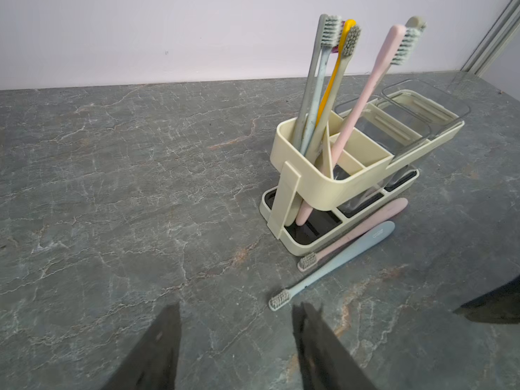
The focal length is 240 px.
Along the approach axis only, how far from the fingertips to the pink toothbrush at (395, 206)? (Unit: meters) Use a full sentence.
Projected onto the approach axis, the distance from the fingertips to the pink toothbrush at (395, 206) comes to 0.20 meters.
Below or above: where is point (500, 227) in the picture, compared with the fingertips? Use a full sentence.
In the picture, point (500, 227) is above the fingertips.
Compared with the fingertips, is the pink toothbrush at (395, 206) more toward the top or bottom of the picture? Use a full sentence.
The pink toothbrush at (395, 206) is nearer the top of the picture than the fingertips.
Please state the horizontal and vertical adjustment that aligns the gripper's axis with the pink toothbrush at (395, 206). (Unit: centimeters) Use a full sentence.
In the gripper's own frame, pointing the fingers straight at the pink toothbrush at (395, 206) calls for a shift of 21 centimeters right and 8 centimeters down.
